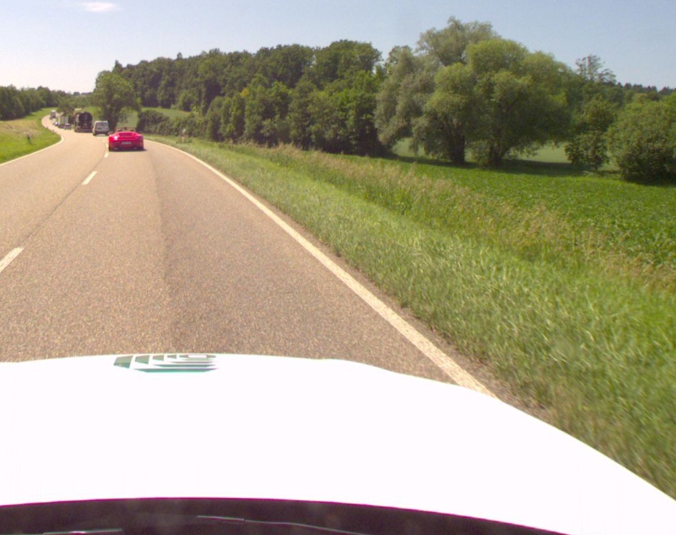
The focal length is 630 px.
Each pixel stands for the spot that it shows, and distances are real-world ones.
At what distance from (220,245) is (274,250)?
2.29ft

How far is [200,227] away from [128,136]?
23.1 metres

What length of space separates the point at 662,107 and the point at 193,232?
92617mm

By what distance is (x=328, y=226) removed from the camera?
824 centimetres

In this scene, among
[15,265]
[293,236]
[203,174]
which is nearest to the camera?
[15,265]

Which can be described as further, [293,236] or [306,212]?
[306,212]

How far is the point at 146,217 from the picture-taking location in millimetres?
9542

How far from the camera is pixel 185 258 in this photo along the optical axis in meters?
6.83

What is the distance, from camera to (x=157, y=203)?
36.5ft

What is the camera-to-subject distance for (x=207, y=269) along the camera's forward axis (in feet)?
20.7

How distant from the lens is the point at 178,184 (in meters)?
14.5

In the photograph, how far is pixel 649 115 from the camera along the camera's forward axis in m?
90.1

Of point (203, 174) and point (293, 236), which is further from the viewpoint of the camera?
point (203, 174)

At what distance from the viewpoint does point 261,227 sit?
9.00 meters

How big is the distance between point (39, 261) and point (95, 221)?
2.85 metres

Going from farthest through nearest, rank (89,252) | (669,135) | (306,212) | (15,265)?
(669,135), (306,212), (89,252), (15,265)

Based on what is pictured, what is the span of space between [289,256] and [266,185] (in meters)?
6.30

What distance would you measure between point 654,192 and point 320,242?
244 feet

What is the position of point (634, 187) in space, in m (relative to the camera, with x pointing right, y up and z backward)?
(31.01, 9.72, -82.09)

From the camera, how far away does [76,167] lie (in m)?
19.2

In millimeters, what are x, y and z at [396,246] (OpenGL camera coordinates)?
(510, 232, -7133)

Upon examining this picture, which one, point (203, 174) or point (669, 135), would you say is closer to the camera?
point (203, 174)

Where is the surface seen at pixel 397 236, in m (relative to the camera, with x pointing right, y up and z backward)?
(0.59, 0.39, -8.04)
